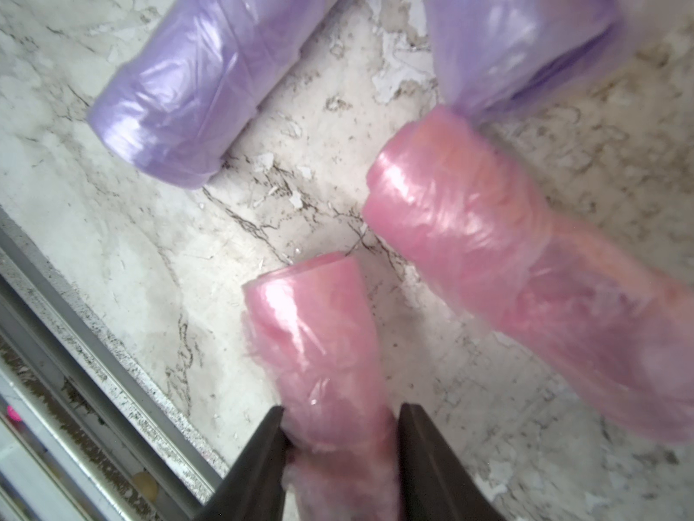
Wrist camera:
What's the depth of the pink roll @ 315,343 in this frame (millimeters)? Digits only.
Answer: 75
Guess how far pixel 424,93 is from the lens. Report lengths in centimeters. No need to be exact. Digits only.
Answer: 10
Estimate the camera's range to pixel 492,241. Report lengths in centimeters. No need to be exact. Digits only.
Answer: 7
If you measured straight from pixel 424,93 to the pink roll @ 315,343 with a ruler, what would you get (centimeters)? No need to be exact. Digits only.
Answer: 8
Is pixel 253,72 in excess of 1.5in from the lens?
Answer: yes
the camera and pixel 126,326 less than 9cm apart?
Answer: no
